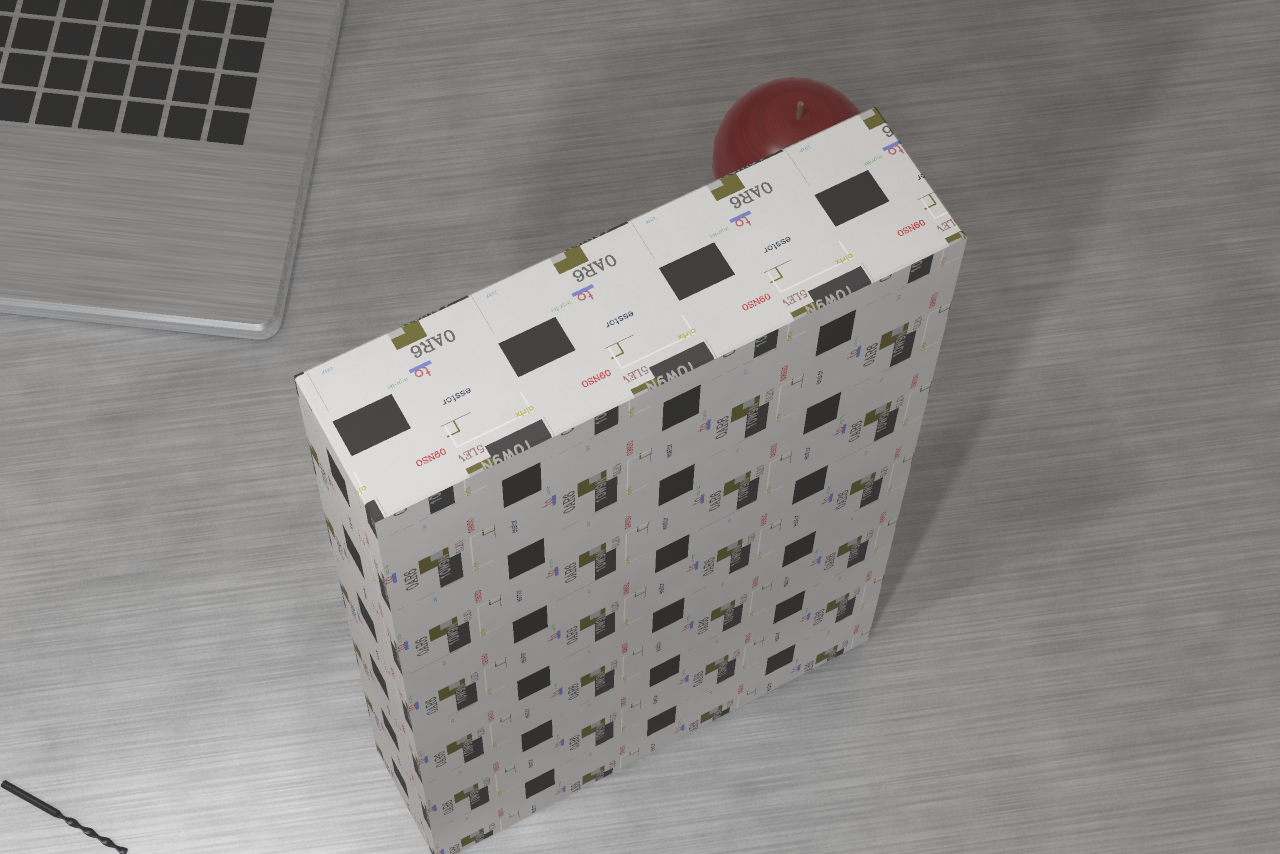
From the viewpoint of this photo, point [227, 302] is 43.3 inches away.
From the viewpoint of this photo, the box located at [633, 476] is 30.9 inches away.
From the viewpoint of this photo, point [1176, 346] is 43.7 inches away.
